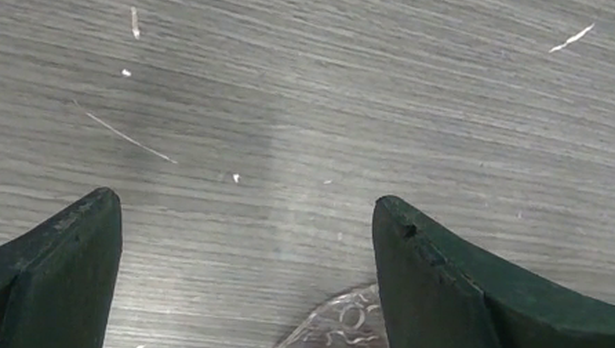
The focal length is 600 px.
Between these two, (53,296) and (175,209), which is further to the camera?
(175,209)

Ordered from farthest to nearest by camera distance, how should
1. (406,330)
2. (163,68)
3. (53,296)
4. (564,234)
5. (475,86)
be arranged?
(564,234), (475,86), (163,68), (406,330), (53,296)

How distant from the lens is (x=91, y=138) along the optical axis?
203 millimetres

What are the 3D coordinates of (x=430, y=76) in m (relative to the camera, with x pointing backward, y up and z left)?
(-0.245, 0.040, -0.050)

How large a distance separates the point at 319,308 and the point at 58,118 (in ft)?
0.408

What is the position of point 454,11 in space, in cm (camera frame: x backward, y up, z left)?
(-24.3, 6.6, -5.9)

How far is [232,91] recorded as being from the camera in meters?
0.218

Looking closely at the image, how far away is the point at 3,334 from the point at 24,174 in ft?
0.438

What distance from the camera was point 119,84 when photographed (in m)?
0.203

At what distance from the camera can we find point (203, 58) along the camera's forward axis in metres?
0.212

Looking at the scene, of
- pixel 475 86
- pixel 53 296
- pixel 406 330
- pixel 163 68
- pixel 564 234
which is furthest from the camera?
pixel 564 234

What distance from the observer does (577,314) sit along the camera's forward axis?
3.03 inches

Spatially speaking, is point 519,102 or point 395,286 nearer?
point 395,286

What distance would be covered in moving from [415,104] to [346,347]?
0.103 metres

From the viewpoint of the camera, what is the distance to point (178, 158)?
215 mm

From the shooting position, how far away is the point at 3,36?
0.616 feet

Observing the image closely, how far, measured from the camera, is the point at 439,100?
248 millimetres

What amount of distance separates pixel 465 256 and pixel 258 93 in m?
0.133

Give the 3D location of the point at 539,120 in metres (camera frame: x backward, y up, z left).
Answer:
(-0.266, 0.023, -0.100)

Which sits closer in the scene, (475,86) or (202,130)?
(202,130)

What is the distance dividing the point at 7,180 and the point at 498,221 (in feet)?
0.651

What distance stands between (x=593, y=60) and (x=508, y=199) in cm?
7.3

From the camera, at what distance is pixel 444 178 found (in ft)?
0.835
